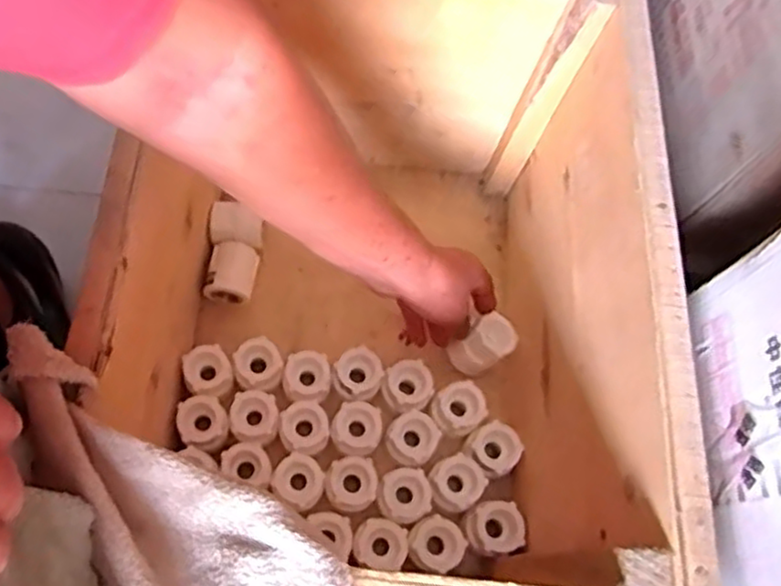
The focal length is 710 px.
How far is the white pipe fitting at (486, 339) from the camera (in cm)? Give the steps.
Edges: (504, 316), (461, 373)
Real size ≈ 5.9 cm
Size in the image = √((504 - 461)² + (373 - 316)²) = 71 px
Distance = focal length · real size / size in the image = 710 · 5.9 / 71 = 59.0 cm
